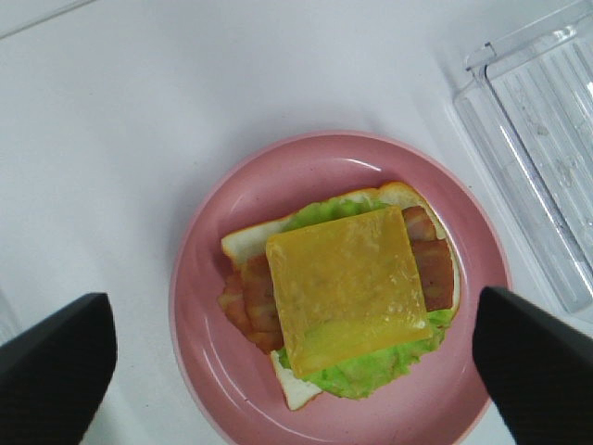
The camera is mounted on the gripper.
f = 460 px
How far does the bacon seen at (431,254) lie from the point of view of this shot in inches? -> 11
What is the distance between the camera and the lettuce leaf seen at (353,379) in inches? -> 11
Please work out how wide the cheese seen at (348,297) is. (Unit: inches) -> 3
